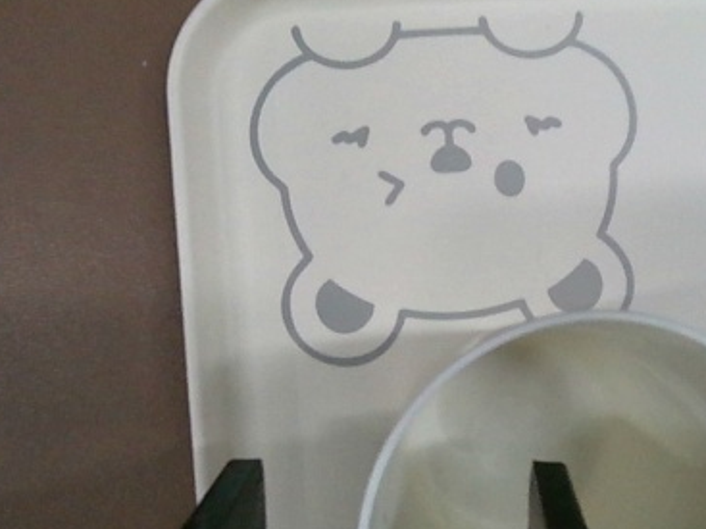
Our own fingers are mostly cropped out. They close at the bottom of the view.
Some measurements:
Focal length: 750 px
how much to move the arm left or right and up or down so it lines up with the white cup at column 689, row 458
[mm] Roughly is fine. Number only. Count right and up as positive.
Answer:
70, 9
What is the projected distance from the fingertips to the white cup at column 689, row 458 along the approach direction? [mm] Roughly is fine. Number only.
Answer:
14
